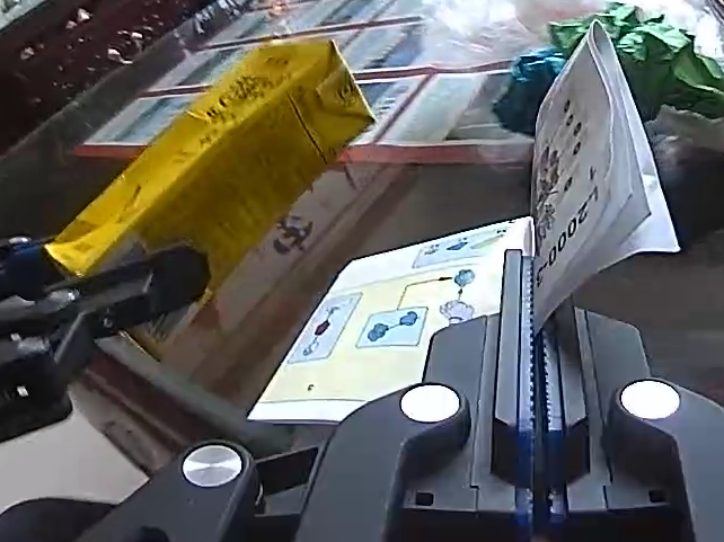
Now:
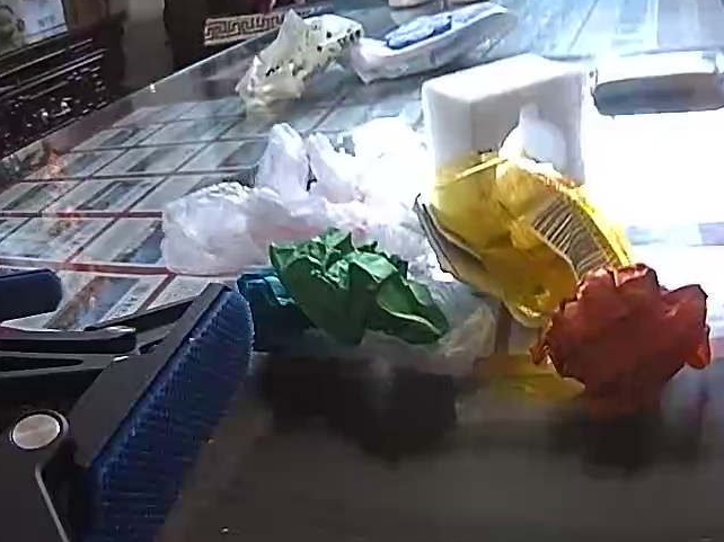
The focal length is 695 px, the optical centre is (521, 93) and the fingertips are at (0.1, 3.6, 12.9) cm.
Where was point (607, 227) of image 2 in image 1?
out of view
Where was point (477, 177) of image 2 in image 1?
out of view
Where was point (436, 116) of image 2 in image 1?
out of view
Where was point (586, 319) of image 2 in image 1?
out of view
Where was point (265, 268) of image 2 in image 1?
[544, 50]
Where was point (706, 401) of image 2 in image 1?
out of view
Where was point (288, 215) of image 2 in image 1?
out of view
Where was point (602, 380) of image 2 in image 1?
out of view
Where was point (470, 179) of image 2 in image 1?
out of view
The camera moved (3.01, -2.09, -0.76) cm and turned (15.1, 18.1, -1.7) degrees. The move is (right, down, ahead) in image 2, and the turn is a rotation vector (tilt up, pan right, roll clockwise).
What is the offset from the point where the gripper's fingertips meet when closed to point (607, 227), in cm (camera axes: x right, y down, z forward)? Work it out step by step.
In image 1: out of view, so can't triangulate
Estimated depth ≈ 28.4 cm
Right of the camera ≈ 3.6 cm
Down from the camera ≈ 5.6 cm
Offset = (right, down, depth) − fingertips = (3.6, 5.6, 28.4) − (0.1, 3.6, 12.9) = (3.5, 2.0, 15.5) cm
Would closing now pinch that exact spot? no
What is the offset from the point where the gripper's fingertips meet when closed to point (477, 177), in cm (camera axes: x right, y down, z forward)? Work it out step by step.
In image 1: out of view, so can't triangulate
Estimated depth ≈ 30.3 cm
Right of the camera = (x − centre x) × depth ÷ focal length = (477 − 521) × 30.3 ÷ 695 = -1.9 cm
Down from the camera = (y − centre y) × depth ÷ focal length = (177 − 93) × 30.3 ÷ 695 = 3.7 cm
Offset = (right, down, depth) − fingertips = (-1.9, 3.7, 30.3) − (0.1, 3.6, 12.9) = (-2.0, 0.1, 17.4) cm
Would closing now pinch that exact spot? no
